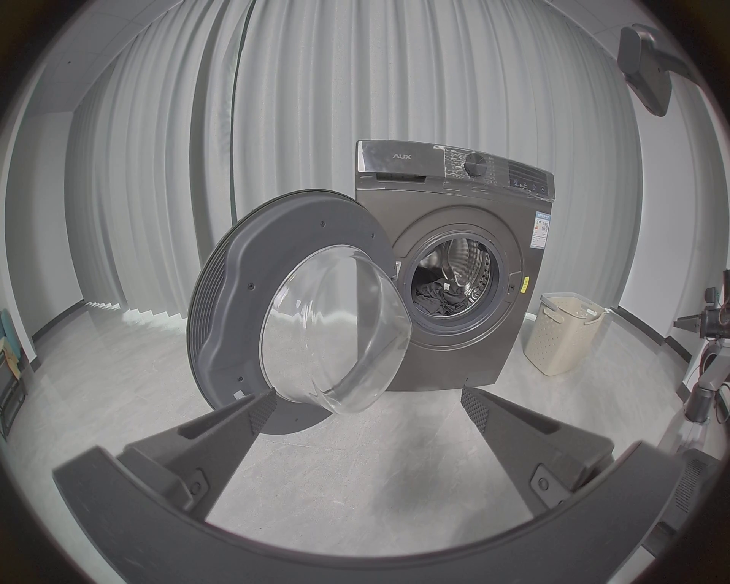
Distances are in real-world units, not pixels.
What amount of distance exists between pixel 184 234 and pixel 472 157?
1.281 metres

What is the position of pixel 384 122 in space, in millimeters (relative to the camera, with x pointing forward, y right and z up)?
(767, 105, 811)

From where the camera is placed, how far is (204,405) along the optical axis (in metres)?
0.599

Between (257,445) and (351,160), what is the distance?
4.050ft

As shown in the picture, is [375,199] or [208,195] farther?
[208,195]

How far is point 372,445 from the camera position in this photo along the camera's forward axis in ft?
1.761

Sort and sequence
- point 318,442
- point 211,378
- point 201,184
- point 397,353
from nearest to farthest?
point 211,378
point 397,353
point 318,442
point 201,184

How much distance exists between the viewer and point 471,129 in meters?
0.747

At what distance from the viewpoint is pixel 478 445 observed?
1.633 ft

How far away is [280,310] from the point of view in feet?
0.784

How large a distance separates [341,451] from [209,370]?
0.542 meters

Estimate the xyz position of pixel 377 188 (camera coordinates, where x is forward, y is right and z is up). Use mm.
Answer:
(448, 35, 251)

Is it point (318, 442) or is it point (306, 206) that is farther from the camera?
point (318, 442)

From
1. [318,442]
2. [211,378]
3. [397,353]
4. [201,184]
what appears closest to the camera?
[211,378]

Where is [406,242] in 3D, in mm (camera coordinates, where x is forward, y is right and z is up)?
(507, 114, 130)

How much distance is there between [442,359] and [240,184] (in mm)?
1237

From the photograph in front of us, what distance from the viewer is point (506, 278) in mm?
531

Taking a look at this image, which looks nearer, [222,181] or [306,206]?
[306,206]

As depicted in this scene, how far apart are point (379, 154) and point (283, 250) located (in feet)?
1.179

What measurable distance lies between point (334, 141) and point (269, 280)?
0.946 m

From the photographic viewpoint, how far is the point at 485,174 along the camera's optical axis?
0.409 metres

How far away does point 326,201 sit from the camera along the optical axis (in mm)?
264

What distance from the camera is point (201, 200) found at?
0.840 metres
